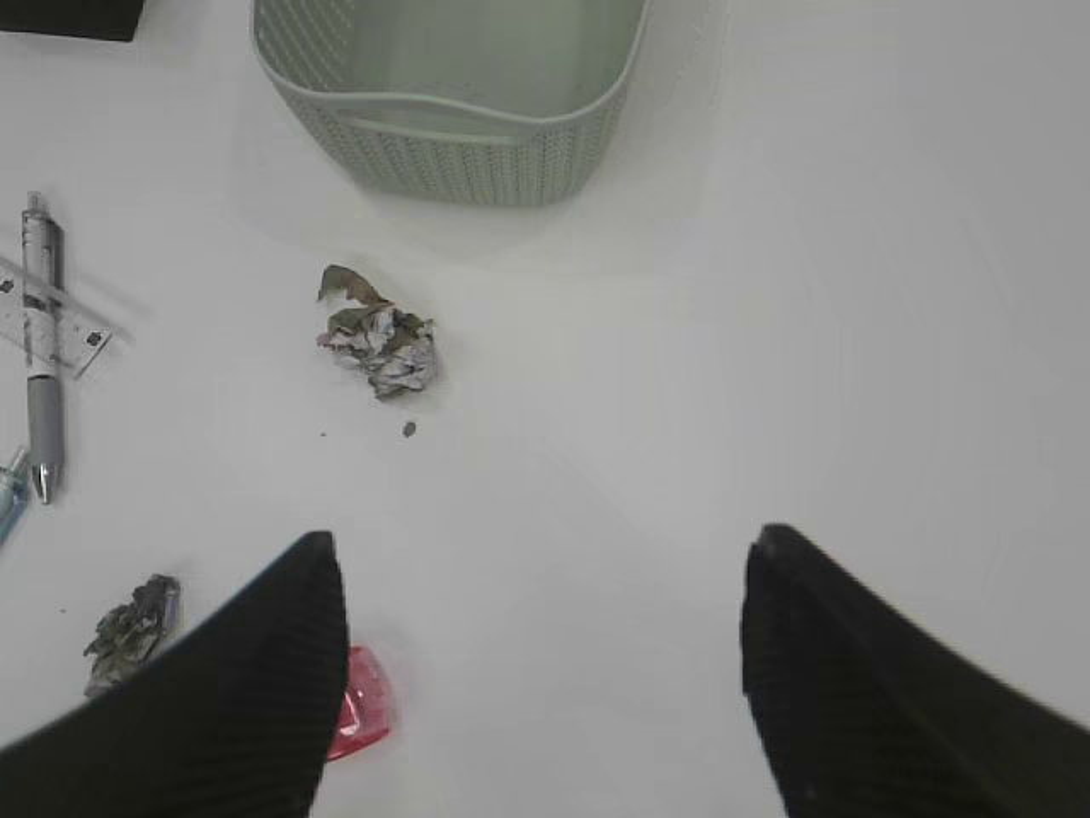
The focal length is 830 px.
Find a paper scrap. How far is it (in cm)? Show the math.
Location: (378, 341)
Edges: (331, 312), (432, 378)
Size in pixels = √((432 - 331)² + (378 - 312)²) = 121 px
Actual size ≈ 5.2 cm
Distance = focal length · actual size / size in pixels = 830 · 5.2 / 121 = 35.7 cm
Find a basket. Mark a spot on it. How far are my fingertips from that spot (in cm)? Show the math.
Where the fingertips would meet: pixel (540, 551), depth ≈ 12.1 cm
Basket: pixel (452, 144), depth ≈ 32.6 cm
Forward = object depth - fingertip depth = 32.6 - 12.1 = 20.5 cm
Right of the fingertips ≈ -3.7 cm
Down from the fingertips ≈ -11.6 cm
Total distance = √(forward² + right² + down²) = √(20.5² + (-3.7)² + (-11.6)²) = 23.8 cm
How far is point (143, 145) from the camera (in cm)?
41.1
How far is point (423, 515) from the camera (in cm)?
35.6
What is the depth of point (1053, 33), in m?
0.42
